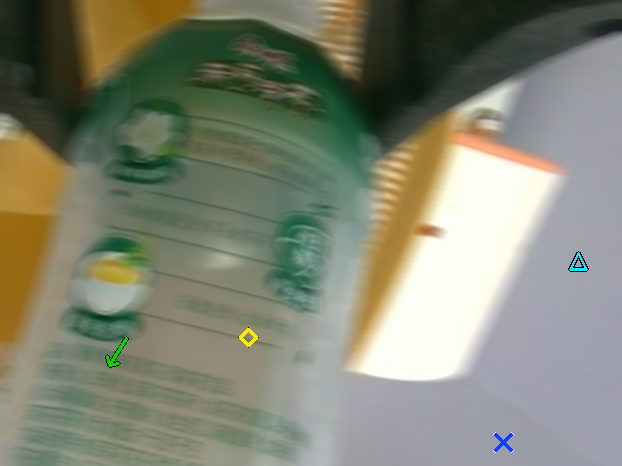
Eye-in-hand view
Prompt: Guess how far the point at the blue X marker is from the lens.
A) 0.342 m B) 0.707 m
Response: B)

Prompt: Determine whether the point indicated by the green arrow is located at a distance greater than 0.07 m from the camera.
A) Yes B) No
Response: A)

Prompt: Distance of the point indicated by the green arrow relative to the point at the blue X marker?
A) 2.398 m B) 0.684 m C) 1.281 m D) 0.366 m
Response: B)

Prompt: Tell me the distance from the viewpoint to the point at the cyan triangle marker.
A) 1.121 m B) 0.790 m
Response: B)

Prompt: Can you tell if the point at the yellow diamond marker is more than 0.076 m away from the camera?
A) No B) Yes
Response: B)

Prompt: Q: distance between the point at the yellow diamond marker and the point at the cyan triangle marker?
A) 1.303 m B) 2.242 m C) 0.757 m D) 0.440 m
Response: C)

